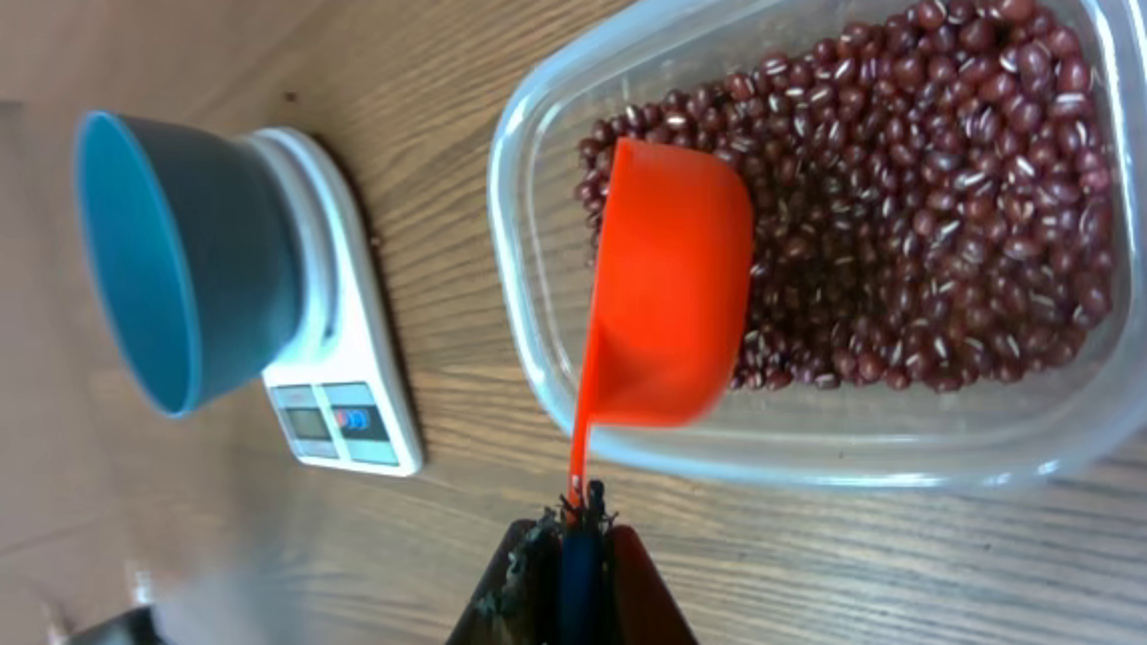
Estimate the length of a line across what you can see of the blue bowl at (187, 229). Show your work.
Physical span ≈ 13.6 cm
Edges: (157, 124), (230, 388)
Span in the image = √((230 - 157)² + (388 - 124)²) = 274 px
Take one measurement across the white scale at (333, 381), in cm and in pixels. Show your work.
Physical span ≈ 21.6 cm
Edges: (268, 128), (356, 469)
Span in the image = √((356 - 268)² + (469 - 128)²) = 352 px
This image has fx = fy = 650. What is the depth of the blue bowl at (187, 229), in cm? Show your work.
Distance = focal length × physical span / span in the image = 650 × 13.6 / 274 = 32.3 cm
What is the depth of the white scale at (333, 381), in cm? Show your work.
Distance = focal length × physical span / span in the image = 650 × 21.6 / 352 = 39.9 cm
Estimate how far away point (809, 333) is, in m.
0.19
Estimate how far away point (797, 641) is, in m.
0.24
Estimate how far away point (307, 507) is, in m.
0.52
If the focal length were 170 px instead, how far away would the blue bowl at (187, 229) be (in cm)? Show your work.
Distance = focal length × physical span / span in the image = 170 × 13.6 / 274 = 8.4 cm
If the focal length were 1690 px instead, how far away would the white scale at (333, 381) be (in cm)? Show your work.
Distance = focal length × physical span / span in the image = 1690 × 21.6 / 352 = 103.7 cm
